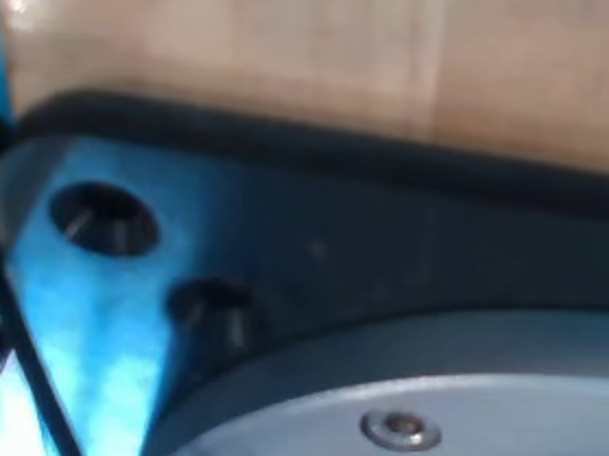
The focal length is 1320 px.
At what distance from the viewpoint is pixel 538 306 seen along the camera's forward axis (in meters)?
0.130

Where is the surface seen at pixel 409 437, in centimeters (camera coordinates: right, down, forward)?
(1.1, 2.2, 14.0)

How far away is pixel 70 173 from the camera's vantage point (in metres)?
0.140

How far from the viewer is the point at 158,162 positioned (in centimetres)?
13.6

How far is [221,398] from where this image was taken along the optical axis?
0.472ft

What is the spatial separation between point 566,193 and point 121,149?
0.045 m

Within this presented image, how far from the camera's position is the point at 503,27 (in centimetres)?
12.1

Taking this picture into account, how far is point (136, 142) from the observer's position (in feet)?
0.443

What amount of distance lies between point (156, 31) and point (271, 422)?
0.043 meters

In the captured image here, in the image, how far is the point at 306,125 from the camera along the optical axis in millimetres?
135

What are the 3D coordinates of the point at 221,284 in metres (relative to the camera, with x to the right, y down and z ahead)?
(-0.009, 0.006, 0.149)

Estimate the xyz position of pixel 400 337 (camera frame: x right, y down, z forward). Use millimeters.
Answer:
(10, 11, 133)

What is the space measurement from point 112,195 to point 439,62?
0.130 feet

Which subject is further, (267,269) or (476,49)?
(267,269)

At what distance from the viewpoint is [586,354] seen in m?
0.127

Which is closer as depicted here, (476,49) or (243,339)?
(476,49)

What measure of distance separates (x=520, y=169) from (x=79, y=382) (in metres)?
0.068

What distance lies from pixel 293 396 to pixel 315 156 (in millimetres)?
25

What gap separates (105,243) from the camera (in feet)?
0.485
